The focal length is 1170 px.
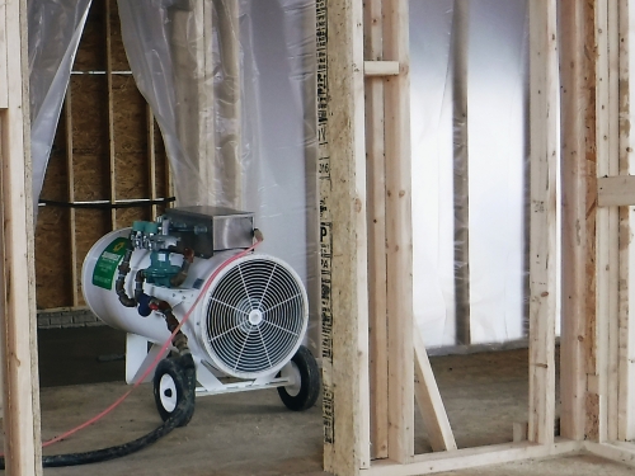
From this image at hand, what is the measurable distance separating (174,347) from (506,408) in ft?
4.99

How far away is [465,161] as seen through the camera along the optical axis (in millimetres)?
6865

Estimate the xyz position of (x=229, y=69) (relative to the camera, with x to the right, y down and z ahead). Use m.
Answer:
(-0.46, -0.88, 6.10)

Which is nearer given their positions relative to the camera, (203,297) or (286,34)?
(203,297)

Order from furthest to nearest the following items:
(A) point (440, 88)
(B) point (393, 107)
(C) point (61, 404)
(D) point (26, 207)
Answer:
(A) point (440, 88)
(C) point (61, 404)
(B) point (393, 107)
(D) point (26, 207)

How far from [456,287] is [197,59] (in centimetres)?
209

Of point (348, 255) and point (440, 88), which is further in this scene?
point (440, 88)

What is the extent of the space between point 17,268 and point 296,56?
126 inches

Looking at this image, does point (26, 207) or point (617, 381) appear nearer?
point (26, 207)

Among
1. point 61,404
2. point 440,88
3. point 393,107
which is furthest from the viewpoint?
point 440,88

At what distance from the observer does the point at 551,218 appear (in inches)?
173

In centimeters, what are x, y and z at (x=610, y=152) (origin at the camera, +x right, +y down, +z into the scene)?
(106, -31, 441)

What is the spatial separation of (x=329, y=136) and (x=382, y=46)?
1.17 feet

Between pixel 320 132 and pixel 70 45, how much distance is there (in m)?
1.80

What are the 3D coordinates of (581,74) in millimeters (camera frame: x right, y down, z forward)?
(956, -599, 4436)

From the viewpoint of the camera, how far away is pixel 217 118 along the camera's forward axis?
609 centimetres

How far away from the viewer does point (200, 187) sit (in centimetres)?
598

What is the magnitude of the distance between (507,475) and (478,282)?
290 cm

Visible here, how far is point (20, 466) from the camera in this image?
136 inches

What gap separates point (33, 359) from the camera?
346cm

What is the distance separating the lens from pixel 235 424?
5.02 m

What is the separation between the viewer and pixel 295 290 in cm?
501

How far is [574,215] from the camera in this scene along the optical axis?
14.7 ft
